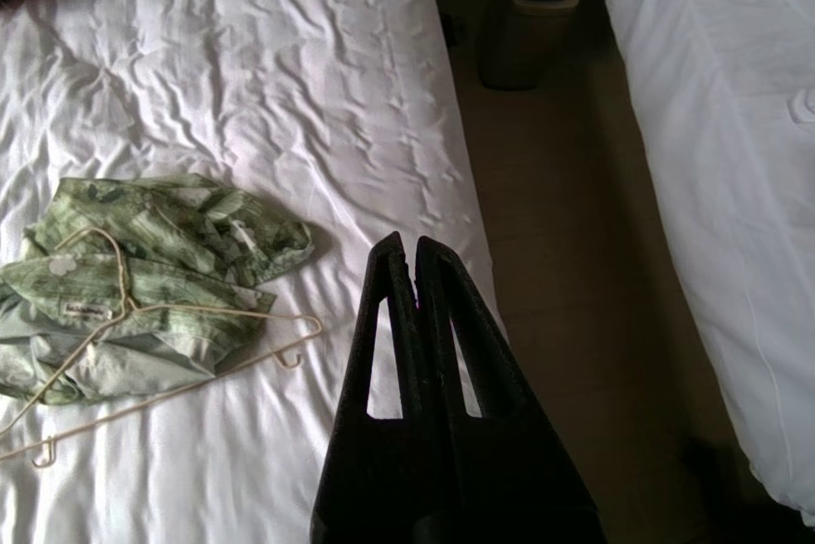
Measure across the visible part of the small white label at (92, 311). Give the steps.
True size ≈ 5.5 cm
Endpoints: (62, 307), (112, 314)
Size in the image = sqrt((112 - 62)^2 + (314 - 307)^2) = 50 px
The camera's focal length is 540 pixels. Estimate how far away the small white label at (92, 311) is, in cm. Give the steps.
Depth = focal length * true size / size in the image = 540 * 5.5 / 50 = 59.4 cm
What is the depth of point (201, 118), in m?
0.768
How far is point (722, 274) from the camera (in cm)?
93.8
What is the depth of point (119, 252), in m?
0.627
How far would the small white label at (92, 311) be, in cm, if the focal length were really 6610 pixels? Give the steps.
Depth = focal length * true size / size in the image = 6610 * 5.5 / 50 = 727.1 cm
